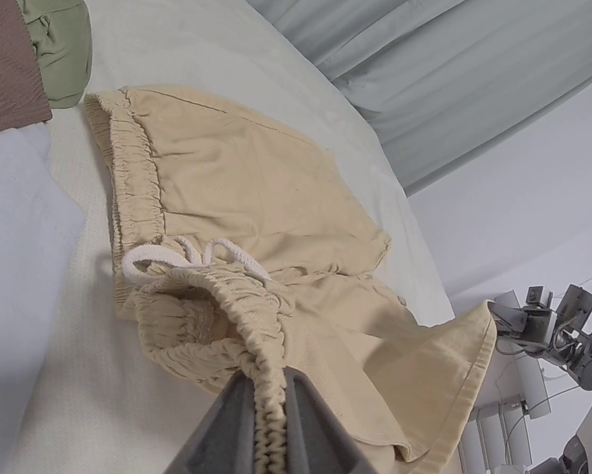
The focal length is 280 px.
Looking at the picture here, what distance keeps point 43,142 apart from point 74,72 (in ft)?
0.239

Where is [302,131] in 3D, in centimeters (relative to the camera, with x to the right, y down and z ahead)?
(1.6, -19.8, 50.3)

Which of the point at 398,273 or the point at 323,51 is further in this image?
the point at 323,51

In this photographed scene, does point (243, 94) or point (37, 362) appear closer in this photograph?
point (37, 362)

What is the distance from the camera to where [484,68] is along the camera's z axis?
50.20 inches

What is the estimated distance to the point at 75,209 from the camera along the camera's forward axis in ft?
0.414

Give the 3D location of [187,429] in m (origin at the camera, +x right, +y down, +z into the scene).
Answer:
(-0.058, 0.109, 0.129)

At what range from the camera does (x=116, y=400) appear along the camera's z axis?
110 mm

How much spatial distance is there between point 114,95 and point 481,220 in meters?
2.397

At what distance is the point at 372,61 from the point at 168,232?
1479 millimetres

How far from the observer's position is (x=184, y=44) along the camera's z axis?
0.308m

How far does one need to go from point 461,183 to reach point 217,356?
7.825 feet

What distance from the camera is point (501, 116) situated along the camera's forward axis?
161.6 centimetres

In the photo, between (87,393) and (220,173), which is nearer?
(87,393)

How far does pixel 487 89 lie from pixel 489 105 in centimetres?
14.9

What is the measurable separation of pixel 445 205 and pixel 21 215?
7.920 feet

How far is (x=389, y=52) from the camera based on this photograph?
1.196 m

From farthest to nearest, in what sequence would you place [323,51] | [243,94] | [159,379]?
[323,51] > [243,94] > [159,379]

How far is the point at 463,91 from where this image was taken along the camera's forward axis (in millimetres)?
1423

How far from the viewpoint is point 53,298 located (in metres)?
0.101

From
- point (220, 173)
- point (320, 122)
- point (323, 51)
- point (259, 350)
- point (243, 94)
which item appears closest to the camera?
point (259, 350)

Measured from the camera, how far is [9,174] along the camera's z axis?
84mm

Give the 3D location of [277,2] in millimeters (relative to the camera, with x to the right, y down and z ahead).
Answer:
(-49, -945, 903)
